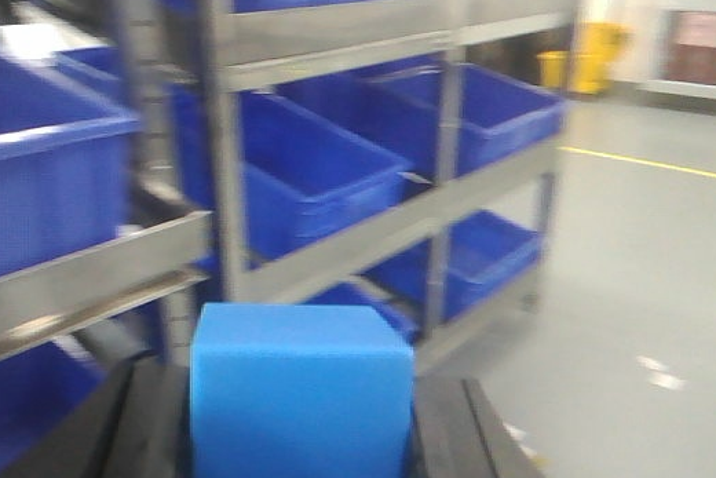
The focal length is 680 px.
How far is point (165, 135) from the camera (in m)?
0.932
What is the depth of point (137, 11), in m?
0.867
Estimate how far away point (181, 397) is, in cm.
10.1
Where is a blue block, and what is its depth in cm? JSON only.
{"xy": [299, 427], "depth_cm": 9.9}
